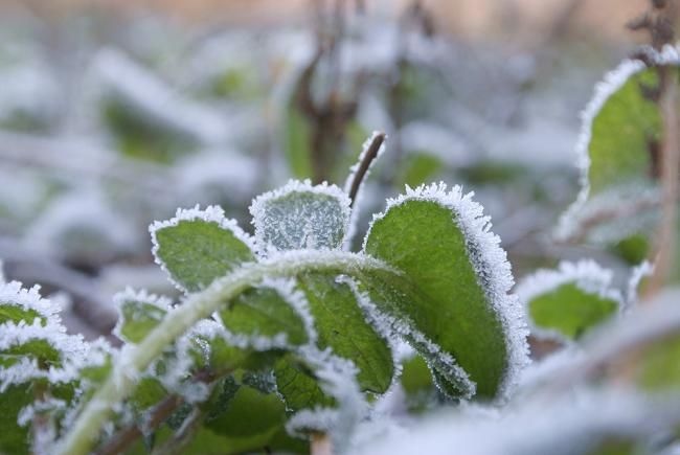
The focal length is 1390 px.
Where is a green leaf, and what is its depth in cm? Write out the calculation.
Location: (448, 288)
Edges: (404, 198), (500, 392)
Span in pixels = sqrt((500 - 404)^2 + (392 - 198)^2) = 216 px
Physical span ≈ 2.3 cm
Depth = focal length * physical span / span in pixels = 1390 * 2.3 / 216 = 14.8 cm
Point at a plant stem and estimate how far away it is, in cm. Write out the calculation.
Location: (666, 179)
Edges: (652, 294), (673, 68)
Span in pixels = sqrt((673 - 652)^2 + (294 - 68)^2) = 227 px
Physical span ≈ 3.0 cm
Depth = focal length * physical span / span in pixels = 1390 * 3.0 / 227 = 18.4 cm
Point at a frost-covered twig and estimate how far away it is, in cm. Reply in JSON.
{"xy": [365, 164], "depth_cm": 16.4}
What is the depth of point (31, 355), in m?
0.146
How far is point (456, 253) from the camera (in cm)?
14.7
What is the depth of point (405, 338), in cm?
15.0
